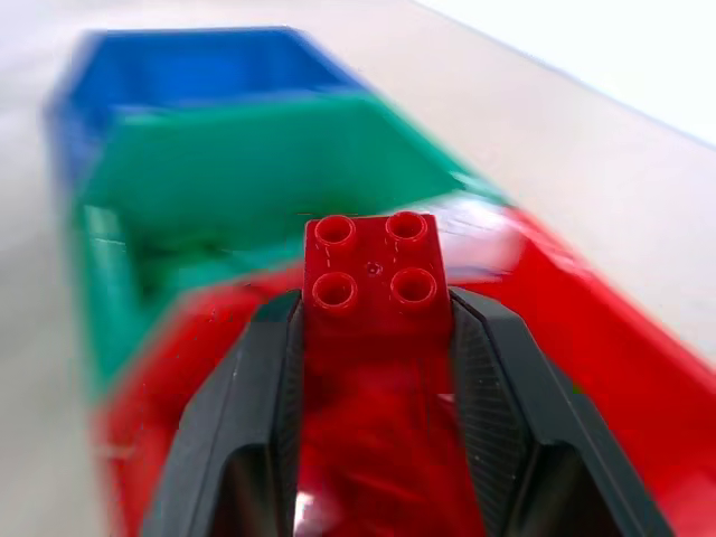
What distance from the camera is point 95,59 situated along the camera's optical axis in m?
0.289

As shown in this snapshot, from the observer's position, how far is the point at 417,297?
89 millimetres

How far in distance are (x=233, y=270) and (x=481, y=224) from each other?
138 mm

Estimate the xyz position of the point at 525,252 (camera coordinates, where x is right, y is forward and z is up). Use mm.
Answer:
(72, 182, 6)

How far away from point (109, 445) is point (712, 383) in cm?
18.5

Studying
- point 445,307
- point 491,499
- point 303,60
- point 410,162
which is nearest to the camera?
point 491,499

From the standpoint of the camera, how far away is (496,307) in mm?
81

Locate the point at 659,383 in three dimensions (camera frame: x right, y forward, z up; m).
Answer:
(0.103, 0.146, -0.039)

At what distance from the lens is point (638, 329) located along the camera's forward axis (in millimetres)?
151

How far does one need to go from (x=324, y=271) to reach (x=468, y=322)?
3.2 centimetres

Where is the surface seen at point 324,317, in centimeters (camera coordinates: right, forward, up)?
(-0.5, 8.8, -1.0)

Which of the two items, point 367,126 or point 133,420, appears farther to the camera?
point 367,126

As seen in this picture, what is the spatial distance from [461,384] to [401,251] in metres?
0.030

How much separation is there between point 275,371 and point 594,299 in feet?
0.461

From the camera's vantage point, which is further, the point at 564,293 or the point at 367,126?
the point at 367,126

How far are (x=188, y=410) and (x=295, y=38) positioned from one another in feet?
1.111

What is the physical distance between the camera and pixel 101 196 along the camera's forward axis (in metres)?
0.211

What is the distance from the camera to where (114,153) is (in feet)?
0.670

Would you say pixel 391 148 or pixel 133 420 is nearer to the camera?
pixel 133 420

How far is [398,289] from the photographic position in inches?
3.49

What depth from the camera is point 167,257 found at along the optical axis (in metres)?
0.245

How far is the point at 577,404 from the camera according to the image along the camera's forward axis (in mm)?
61

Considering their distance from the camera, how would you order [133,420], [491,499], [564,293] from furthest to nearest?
[564,293], [133,420], [491,499]
